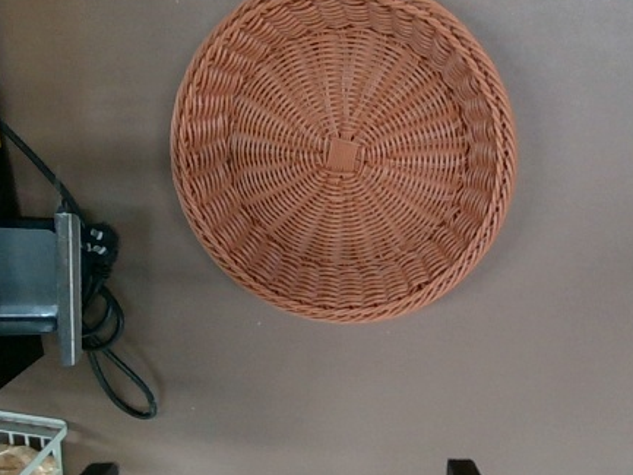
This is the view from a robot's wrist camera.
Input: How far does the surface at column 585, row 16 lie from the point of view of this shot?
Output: Looks like 45.5 cm.
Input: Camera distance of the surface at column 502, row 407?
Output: I'd estimate 57.5 cm.
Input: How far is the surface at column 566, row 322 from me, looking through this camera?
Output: 53.6 cm or so.
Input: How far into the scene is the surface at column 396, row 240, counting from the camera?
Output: Estimated at 52.6 cm.
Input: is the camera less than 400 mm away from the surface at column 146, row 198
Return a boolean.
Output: false
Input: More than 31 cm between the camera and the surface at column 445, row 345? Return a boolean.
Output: true
